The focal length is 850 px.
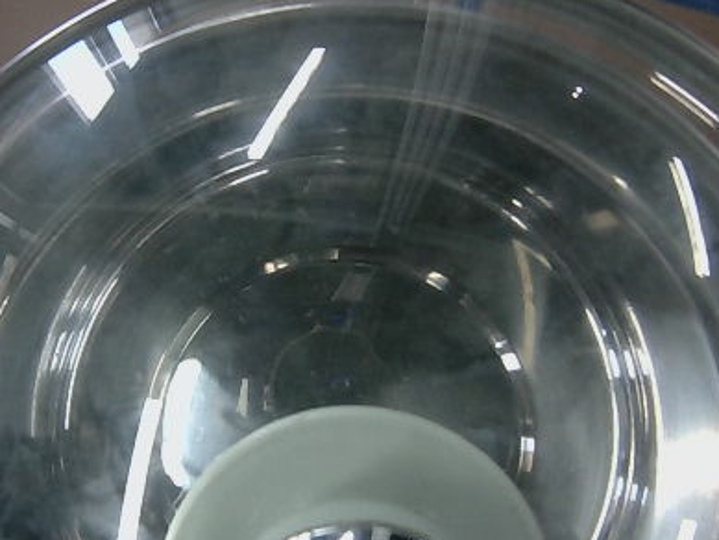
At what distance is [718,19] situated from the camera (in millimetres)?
337

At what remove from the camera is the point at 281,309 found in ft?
0.894

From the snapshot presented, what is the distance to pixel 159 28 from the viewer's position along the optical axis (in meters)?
0.199

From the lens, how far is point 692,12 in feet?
1.103

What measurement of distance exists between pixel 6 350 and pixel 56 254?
0.028 m

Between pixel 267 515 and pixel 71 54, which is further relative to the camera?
pixel 71 54

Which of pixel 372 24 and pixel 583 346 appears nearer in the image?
pixel 372 24

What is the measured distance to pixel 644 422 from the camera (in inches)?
10.07

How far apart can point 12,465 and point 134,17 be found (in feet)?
0.390

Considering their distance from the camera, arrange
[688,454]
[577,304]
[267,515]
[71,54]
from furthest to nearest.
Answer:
[577,304] > [688,454] > [71,54] > [267,515]

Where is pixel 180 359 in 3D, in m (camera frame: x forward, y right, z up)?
(0.263, -0.056, -0.028)

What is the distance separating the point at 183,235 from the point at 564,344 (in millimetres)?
123

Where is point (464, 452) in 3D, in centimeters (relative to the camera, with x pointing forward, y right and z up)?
(17.4, 2.1, -3.7)

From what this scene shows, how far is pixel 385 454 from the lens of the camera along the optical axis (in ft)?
0.553

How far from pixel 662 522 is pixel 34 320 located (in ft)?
0.604

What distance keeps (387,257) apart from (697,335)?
0.093m

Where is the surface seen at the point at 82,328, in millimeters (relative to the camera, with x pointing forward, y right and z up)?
(236, -78, -16)

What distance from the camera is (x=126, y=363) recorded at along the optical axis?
251 mm

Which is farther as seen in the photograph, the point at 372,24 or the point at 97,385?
the point at 97,385

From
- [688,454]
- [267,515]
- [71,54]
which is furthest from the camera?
[688,454]

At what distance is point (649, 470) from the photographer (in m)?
0.253

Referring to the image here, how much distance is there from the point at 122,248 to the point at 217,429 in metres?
0.067

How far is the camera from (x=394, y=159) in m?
0.248
